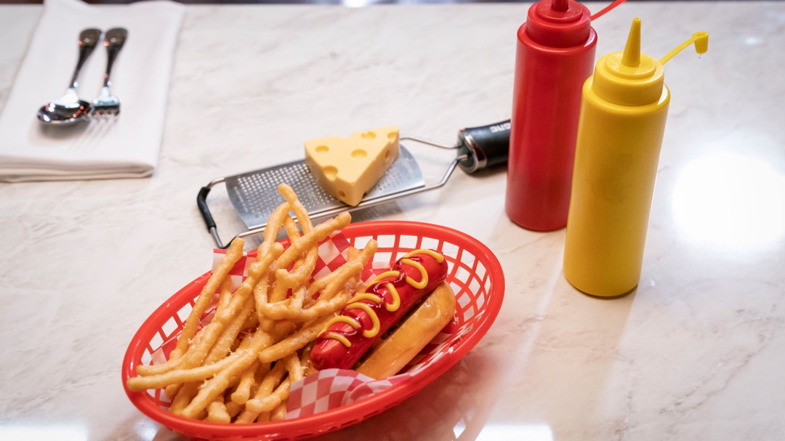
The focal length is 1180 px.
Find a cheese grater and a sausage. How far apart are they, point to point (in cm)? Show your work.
Cheese grater: pixel (321, 203), depth ≈ 91.9 cm
Sausage: pixel (376, 309), depth ≈ 74.1 cm
Offset across the image ≈ 8.3 cm
Depth offset = 91.9 − 74.1 = 17.8 cm
Straight-line distance = √(offset across the image² + depth offset²) = √(8.3² + 17.8²) = 19.6 cm
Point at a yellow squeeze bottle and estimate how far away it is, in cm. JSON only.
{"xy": [618, 166], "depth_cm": 76.5}
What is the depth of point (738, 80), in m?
1.07
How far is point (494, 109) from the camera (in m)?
1.06
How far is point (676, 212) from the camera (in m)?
0.93
